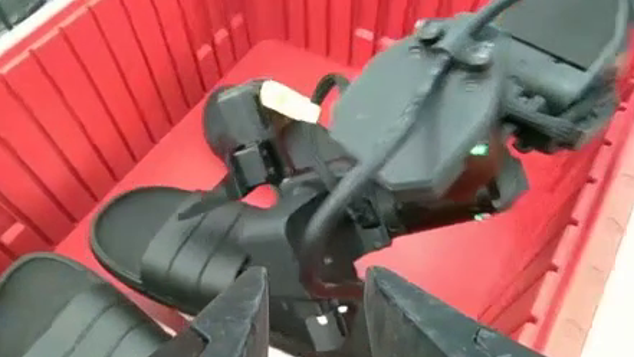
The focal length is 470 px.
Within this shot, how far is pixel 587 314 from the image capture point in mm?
222

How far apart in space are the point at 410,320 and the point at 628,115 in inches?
11.30

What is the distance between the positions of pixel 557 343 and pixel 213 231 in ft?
0.67

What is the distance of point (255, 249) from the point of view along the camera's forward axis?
0.775 feet

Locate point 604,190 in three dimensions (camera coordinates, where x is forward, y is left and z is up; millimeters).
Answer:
(265, -154, -7)

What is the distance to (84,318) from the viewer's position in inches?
11.64

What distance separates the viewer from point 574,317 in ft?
0.73

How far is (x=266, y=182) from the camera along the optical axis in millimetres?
282

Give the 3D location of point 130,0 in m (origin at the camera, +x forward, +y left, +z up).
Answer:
(0.419, 0.172, 0.163)

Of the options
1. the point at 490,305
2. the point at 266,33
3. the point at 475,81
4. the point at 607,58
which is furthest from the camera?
the point at 266,33

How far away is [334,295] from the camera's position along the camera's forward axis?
0.783 feet

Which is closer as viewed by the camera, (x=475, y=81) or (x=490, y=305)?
(x=475, y=81)

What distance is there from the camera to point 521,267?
0.34m

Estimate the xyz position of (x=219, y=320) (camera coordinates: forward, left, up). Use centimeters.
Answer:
(7.4, 1.6, -2.3)

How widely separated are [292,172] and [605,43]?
0.554 feet

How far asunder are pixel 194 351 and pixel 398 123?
0.14m

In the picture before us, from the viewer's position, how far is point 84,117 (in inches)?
16.67

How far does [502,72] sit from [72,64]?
0.35 metres

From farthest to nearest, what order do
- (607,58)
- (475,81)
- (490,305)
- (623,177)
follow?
(490,305) > (623,177) > (607,58) > (475,81)

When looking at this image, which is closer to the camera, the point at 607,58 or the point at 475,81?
the point at 475,81

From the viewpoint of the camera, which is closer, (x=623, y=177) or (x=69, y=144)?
(x=623, y=177)

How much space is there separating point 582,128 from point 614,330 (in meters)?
0.27

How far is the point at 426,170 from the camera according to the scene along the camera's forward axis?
0.19m
